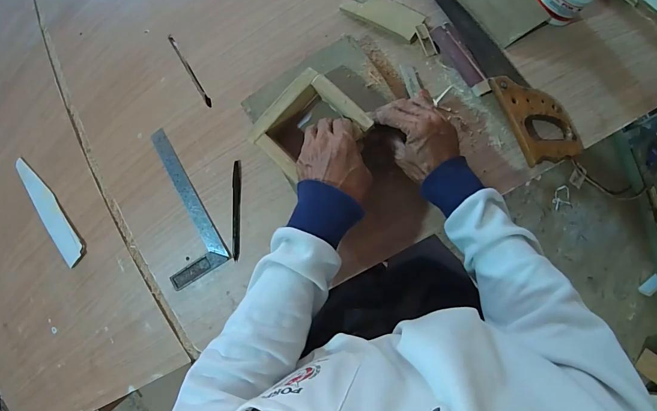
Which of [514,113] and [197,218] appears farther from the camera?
[197,218]

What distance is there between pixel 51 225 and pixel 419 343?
73.0 centimetres

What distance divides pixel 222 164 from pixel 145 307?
0.968ft

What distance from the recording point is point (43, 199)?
61.2cm

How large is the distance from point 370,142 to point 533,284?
0.268 meters

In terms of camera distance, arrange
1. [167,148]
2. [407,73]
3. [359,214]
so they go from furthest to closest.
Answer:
[167,148]
[407,73]
[359,214]

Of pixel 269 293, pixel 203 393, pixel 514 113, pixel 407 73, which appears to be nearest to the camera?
pixel 203 393

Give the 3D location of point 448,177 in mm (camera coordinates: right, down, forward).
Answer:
(133, -34, 398)

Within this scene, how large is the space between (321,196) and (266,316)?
134 mm

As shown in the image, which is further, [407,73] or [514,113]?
[407,73]

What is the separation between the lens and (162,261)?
576 millimetres

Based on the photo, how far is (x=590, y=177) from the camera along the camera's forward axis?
3.934 ft

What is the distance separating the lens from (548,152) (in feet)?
1.511

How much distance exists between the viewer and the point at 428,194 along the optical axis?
0.418 metres

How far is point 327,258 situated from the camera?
0.365 m

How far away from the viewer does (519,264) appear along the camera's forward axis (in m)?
0.340

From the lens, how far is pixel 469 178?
0.403 m

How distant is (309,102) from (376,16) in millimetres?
183

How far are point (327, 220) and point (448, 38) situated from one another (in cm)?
33.7

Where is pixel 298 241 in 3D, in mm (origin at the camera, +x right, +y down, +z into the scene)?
(-29, 35, 362)

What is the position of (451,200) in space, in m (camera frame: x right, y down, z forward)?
(0.138, -0.010, 0.401)

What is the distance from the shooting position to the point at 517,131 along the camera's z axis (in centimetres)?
46.7

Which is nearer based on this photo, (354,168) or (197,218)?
(354,168)
